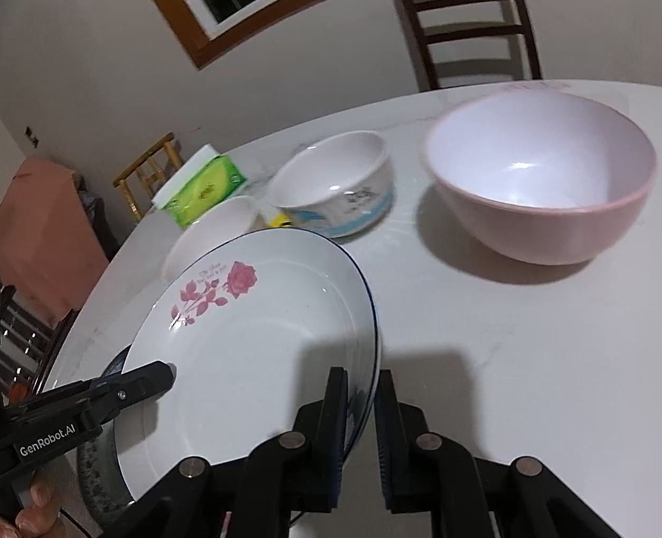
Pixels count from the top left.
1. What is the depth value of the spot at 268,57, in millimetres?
Maybe 1005 millimetres.
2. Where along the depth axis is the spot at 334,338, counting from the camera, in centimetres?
Roughly 15.4 centimetres from the viewpoint.
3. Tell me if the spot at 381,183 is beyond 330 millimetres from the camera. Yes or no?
No.
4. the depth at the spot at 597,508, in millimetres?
82 millimetres.
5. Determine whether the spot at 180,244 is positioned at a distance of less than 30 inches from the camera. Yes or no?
Yes.
